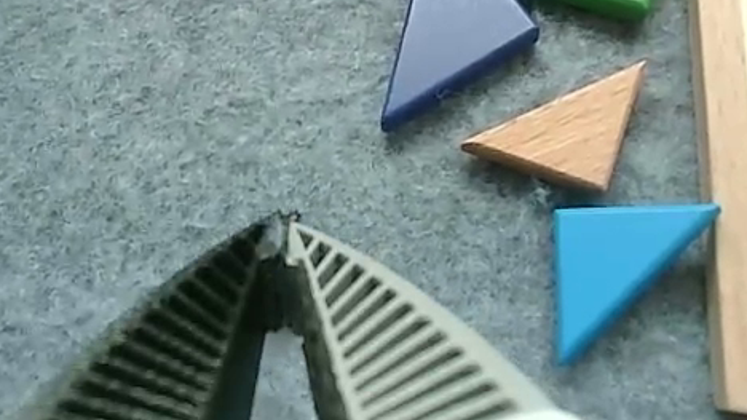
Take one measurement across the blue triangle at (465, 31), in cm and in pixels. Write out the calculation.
True size ≈ 3.2 cm
Endpoints: (405, 17), (529, 47)
Size in pixels = √((529 − 405)² + (47 − 17)²) = 128 px
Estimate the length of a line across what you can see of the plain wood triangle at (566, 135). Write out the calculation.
True size ≈ 2.2 cm
Endpoints: (552, 102), (591, 188)
Size in pixels = √((591 − 552)² + (188 − 102)²) = 94 px
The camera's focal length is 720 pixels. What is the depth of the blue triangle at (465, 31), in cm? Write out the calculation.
Distance from the camera = focal length × true size / size in pixels = 720 × 3.2 / 128 = 18.0 cm
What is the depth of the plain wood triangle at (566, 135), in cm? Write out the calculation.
Distance from the camera = focal length × true size / size in pixels = 720 × 2.2 / 94 = 16.9 cm
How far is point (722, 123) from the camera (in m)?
0.162
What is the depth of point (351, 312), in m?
0.103
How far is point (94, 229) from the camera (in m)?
0.193
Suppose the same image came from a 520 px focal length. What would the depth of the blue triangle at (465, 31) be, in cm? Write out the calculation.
Distance from the camera = focal length × true size / size in pixels = 520 × 3.2 / 128 = 13.0 cm
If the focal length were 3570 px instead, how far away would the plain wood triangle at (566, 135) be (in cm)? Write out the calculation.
Distance from the camera = focal length × true size / size in pixels = 3570 × 2.2 / 94 = 83.6 cm
